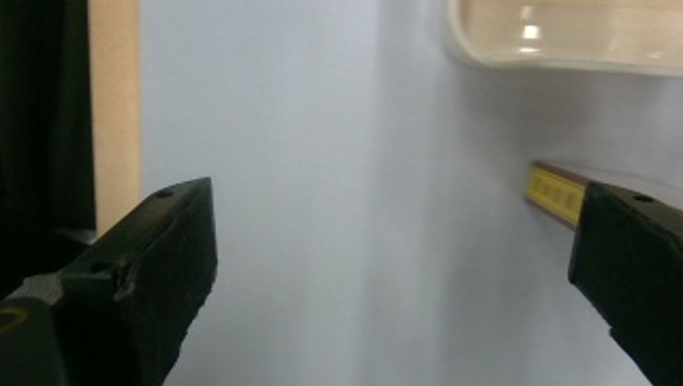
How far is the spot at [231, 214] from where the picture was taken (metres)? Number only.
0.251
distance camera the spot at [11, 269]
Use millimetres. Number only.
335
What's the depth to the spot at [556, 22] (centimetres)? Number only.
22.8
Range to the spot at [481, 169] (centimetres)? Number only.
24.5
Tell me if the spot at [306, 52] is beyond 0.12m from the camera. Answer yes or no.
Yes.
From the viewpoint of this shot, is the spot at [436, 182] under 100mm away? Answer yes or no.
No.
